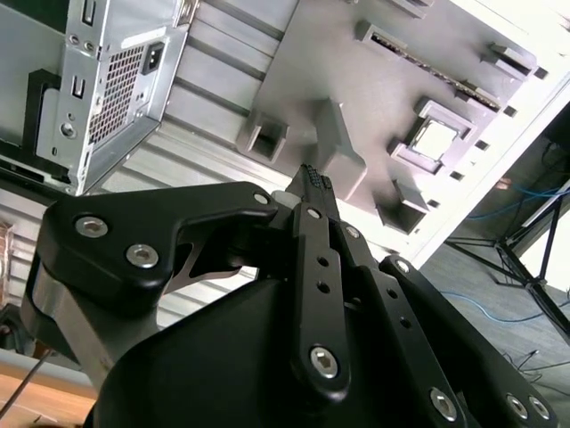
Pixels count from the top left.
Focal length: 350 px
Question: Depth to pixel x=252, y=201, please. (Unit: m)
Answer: 0.116m

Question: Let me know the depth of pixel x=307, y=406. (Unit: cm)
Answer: 6.1cm

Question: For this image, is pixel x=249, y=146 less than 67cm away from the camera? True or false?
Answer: true

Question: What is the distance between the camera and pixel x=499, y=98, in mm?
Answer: 333mm

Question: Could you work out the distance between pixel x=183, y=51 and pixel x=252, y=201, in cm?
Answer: 27.3cm

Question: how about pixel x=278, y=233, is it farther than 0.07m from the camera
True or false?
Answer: true

